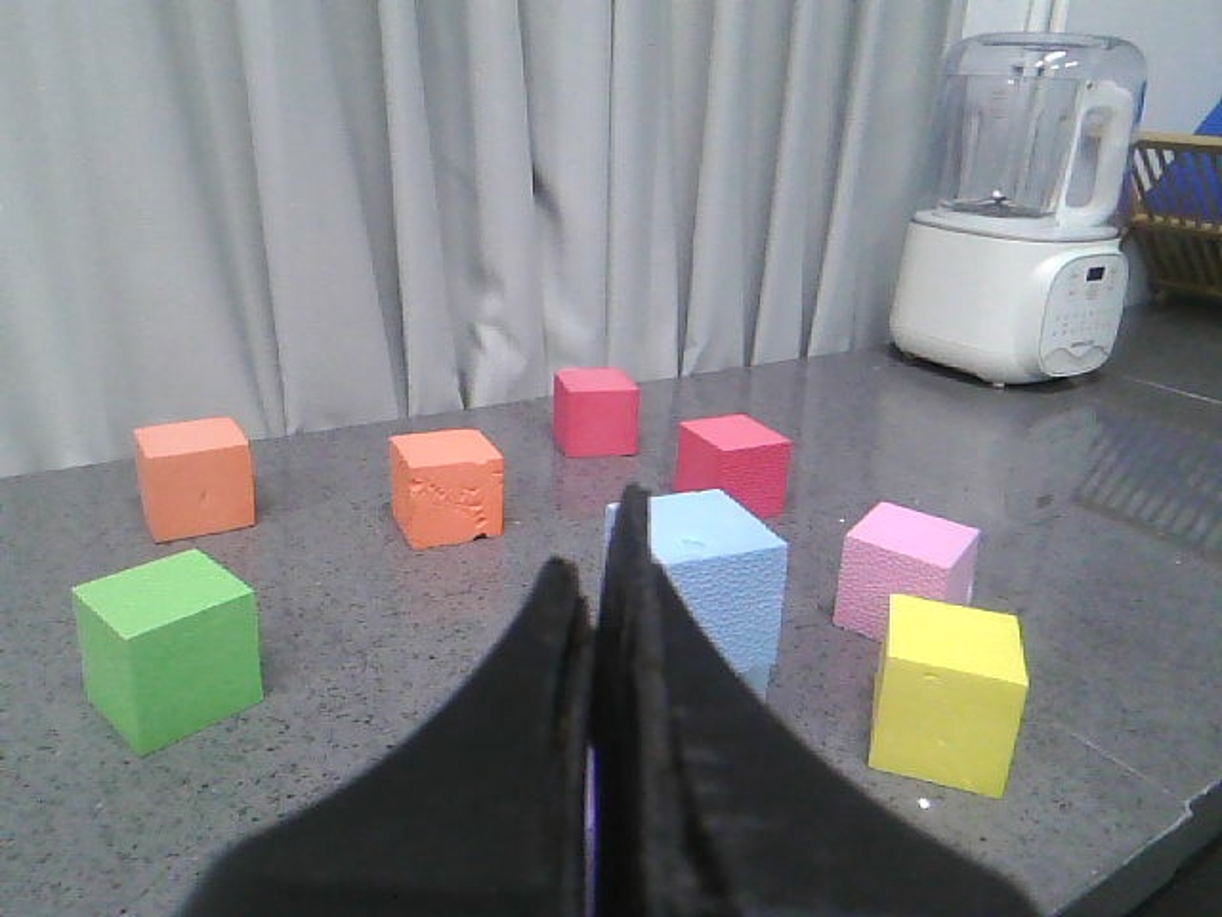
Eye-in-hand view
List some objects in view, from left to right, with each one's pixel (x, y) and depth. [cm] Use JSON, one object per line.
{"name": "green cube", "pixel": [170, 644], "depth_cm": 42.2}
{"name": "orange cube", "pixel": [195, 476], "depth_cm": 60.8}
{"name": "orange cube", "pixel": [447, 486], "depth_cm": 61.3}
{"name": "pink cube", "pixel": [596, 409], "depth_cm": 77.4}
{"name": "light blue cube", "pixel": [724, 562], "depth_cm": 38.4}
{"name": "pink cube", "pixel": [737, 455], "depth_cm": 66.3}
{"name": "pink cube", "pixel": [894, 549], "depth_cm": 52.7}
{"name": "yellow cube", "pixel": [951, 686], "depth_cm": 42.0}
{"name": "white blender", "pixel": [1012, 270], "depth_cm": 99.3}

